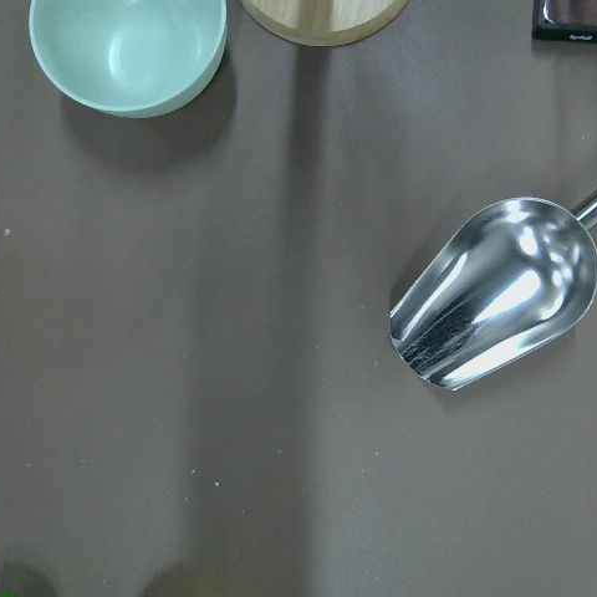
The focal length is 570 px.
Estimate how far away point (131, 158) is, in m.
0.434
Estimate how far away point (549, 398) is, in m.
0.407
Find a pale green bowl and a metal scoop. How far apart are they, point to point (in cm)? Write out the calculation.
Pale green bowl: at (128, 49), depth ≈ 43.2 cm
Metal scoop: at (498, 291), depth ≈ 39.2 cm
Offset in the image plane ≈ 32.3 cm
Depth offset = 43.2 - 39.2 = 4.0 cm
Straight-line distance = √(offset in the image plane² + depth offset²) = √(32.3² + 4.0²) = 32.5 cm
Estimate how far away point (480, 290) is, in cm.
39.3
